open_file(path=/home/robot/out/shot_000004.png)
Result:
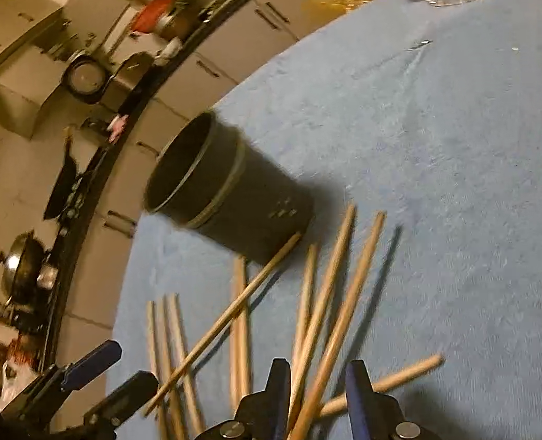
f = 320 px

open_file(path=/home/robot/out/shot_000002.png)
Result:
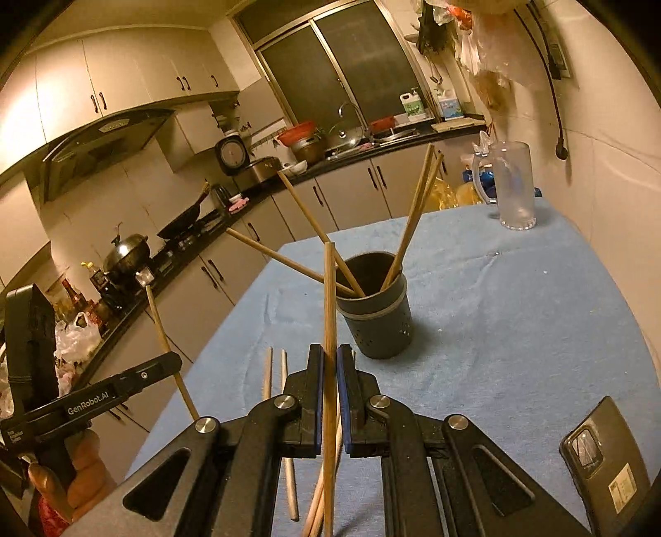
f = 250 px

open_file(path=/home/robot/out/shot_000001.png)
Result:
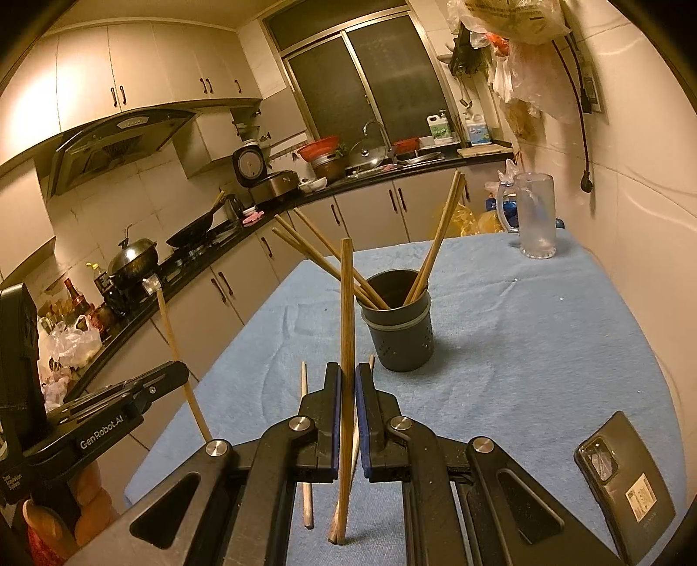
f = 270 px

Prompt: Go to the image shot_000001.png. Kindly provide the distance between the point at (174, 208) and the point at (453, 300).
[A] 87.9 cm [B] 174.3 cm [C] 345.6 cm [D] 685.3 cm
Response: [B]

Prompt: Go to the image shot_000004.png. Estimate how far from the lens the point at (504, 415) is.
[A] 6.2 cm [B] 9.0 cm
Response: [B]

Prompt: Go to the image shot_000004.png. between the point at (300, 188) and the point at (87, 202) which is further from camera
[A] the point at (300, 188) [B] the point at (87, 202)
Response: [B]

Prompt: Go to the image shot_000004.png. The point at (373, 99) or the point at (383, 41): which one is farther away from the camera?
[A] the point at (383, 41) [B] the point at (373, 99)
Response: [A]

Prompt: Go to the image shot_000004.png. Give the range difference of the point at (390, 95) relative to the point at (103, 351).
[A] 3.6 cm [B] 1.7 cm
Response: [A]

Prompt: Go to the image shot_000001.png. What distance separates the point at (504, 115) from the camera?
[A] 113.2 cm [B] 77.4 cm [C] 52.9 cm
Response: [B]

